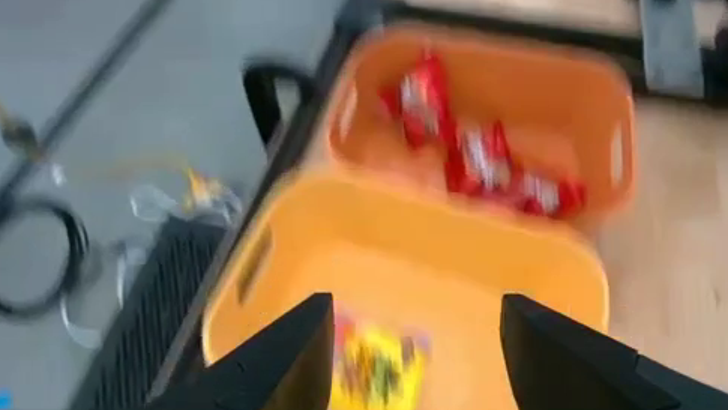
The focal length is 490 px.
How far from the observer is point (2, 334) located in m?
1.275

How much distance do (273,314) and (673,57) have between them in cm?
42.2

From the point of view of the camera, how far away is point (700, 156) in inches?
15.99

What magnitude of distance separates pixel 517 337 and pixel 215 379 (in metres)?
0.062

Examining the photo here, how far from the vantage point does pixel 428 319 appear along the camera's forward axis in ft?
1.090

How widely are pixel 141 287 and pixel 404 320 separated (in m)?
0.472

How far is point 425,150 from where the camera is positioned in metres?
0.417

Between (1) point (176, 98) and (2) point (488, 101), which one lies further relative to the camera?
(1) point (176, 98)

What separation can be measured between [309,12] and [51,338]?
1.460m

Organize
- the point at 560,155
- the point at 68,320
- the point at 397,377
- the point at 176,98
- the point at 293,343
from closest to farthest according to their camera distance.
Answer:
the point at 293,343
the point at 397,377
the point at 560,155
the point at 68,320
the point at 176,98

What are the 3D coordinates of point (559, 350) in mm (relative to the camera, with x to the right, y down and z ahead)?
(33, 25, 80)

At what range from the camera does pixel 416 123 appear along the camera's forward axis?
0.408 metres

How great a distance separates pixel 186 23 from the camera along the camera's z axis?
6.538 feet

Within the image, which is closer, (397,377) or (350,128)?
(397,377)

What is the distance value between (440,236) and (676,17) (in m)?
0.364

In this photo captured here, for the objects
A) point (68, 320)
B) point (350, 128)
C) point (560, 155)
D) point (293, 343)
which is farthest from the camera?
point (68, 320)

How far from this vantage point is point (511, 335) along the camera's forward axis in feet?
0.341

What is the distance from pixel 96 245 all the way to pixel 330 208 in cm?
131.9

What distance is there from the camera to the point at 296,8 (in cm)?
202.1

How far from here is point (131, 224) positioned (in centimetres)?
145.0

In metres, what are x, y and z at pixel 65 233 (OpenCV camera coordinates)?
(-0.832, 0.081, 1.379)

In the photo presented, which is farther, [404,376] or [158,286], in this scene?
[158,286]

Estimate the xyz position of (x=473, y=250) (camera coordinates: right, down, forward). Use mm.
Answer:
(72, 30, 314)
